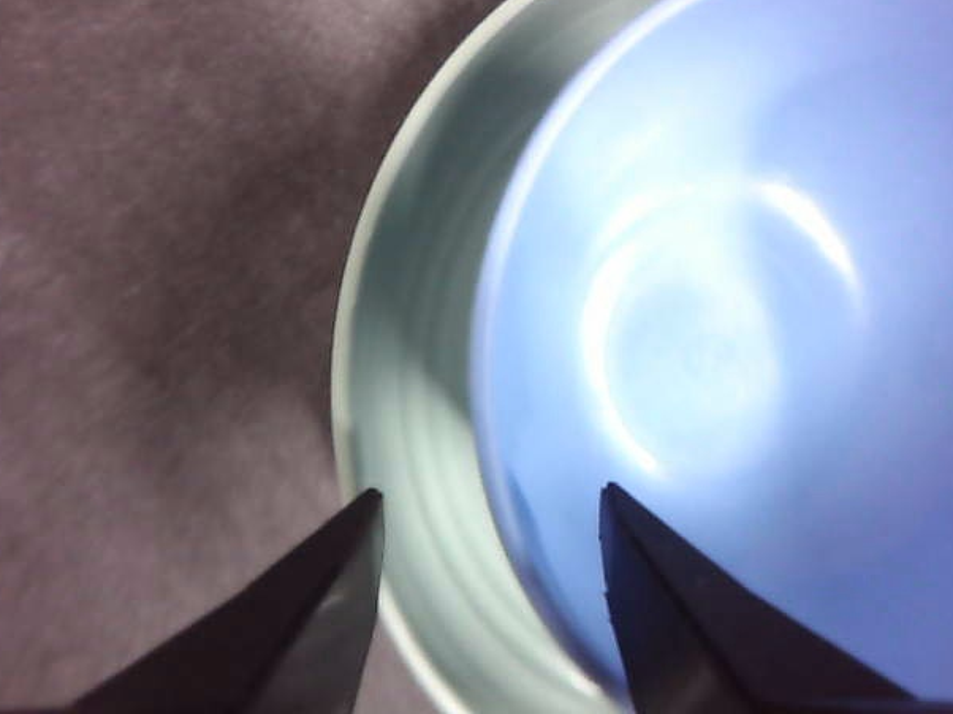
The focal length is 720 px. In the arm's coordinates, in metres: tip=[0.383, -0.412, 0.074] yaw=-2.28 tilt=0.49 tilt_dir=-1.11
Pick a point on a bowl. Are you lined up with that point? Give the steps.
Bowl: pixel (736, 319)
Where the gripper would land: (500, 507)
Offset right in the picture ≈ 0.064 m
Offset up in the picture ≈ 0.036 m
Picture right, in the arm's axes = (cos(yaw), sin(yaw)) = (cos(-2.28), sin(-2.28)) = (-0.651, -0.759)
Picture up, in the arm's axes = (-sin(yaw), cos(yaw)) = (0.759, -0.651)
Move = offset right * picture right + offset up * picture up = 0.064 * (-0.651, -0.759) + 0.036 * (0.759, -0.651) = (-0.014, -0.072) m
Target = tip + move = (0.383, -0.412) + (-0.014, -0.072) = (0.369, -0.484) m
Length of the move = sqrt((-0.014)^2 + (-0.072)^2) = 0.073 m
Lined up (within 0.02 m)? 0.073 >= 0.02, so no
